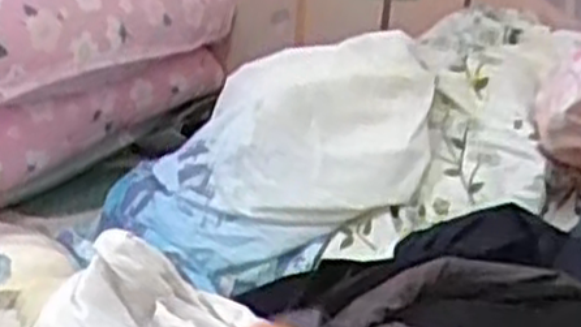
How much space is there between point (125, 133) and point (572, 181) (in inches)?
27.54

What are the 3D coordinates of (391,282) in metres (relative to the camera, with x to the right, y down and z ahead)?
(0.086, 0.101, 0.859)

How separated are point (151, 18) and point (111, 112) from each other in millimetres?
159

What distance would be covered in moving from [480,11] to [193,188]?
48.4 centimetres

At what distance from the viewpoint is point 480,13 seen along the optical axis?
1.378 meters

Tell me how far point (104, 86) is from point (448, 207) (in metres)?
0.540

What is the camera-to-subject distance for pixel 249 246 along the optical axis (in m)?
1.134

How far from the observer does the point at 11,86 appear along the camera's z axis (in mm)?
1185

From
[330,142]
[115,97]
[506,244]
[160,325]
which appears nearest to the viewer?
[160,325]

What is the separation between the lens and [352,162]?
1.125 m

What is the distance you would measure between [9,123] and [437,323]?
0.667m

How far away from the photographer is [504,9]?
139.2 cm

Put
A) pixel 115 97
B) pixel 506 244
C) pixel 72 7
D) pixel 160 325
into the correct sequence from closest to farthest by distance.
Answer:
1. pixel 160 325
2. pixel 506 244
3. pixel 72 7
4. pixel 115 97

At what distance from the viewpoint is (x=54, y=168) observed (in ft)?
4.569

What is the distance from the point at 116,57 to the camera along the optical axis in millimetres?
1343

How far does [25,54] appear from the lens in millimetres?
1191

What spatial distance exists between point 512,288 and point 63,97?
2.194ft

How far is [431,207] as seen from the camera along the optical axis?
1.109m

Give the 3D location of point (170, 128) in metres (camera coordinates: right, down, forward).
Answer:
(-0.193, -0.057, 1.598)

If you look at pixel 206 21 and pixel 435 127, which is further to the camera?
pixel 206 21

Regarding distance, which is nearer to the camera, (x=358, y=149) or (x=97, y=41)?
(x=358, y=149)

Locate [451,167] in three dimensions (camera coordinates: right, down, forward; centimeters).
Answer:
(17.8, 0.5, 112.8)

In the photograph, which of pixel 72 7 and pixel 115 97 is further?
pixel 115 97
